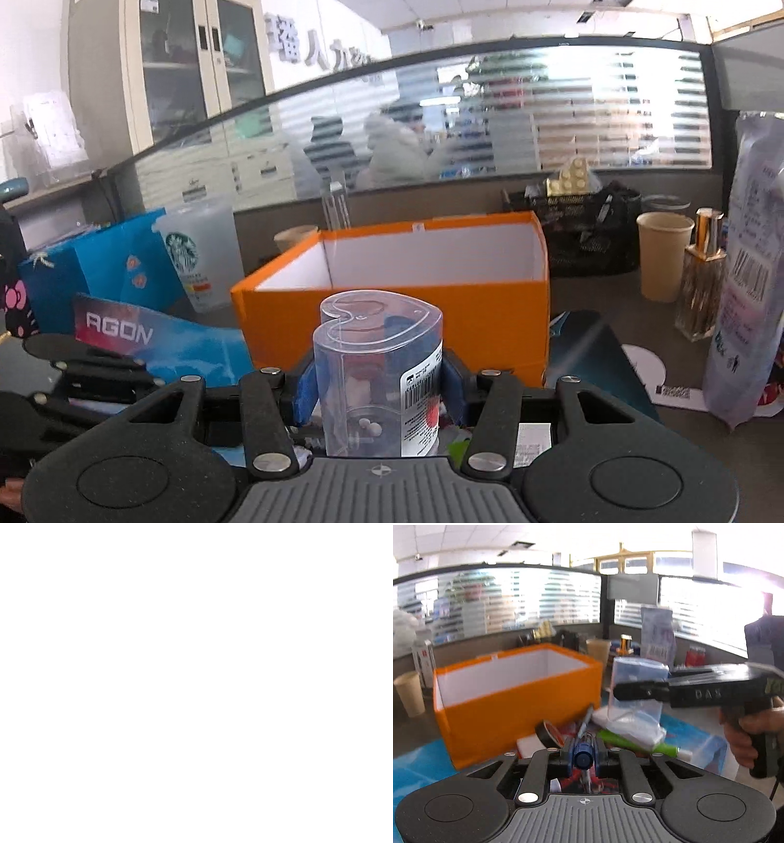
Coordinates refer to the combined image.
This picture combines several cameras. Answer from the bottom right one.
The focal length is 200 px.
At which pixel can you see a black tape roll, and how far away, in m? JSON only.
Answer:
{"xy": [550, 735], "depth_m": 0.266}

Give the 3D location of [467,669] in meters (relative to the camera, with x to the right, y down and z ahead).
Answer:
(-0.258, -0.034, 0.358)

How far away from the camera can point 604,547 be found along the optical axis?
13.647ft

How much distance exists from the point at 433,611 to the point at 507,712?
1.343 feet

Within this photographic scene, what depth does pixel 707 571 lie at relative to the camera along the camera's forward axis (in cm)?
245.5

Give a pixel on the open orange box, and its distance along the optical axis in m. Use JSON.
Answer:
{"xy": [512, 706], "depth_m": 0.253}

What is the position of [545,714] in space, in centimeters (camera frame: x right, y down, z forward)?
(-6.7, 4.8, 29.8)

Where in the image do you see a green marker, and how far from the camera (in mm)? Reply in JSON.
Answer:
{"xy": [619, 740], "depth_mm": 297}

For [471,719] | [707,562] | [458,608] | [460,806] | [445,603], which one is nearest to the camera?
[460,806]

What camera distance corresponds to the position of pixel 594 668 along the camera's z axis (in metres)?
0.34

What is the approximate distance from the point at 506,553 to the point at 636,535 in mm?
3293

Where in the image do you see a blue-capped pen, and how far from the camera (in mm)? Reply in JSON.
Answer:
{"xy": [582, 755], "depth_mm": 114}

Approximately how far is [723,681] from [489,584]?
0.59 m

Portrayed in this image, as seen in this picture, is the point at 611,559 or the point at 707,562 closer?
the point at 707,562

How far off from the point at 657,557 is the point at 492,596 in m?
4.30

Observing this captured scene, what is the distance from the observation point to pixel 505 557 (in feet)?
13.22

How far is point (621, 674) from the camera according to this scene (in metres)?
0.20

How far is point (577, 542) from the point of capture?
12.756 feet

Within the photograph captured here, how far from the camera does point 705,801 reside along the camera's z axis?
0.05 meters

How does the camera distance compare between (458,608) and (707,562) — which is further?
(707,562)

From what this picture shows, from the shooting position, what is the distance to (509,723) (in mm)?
256
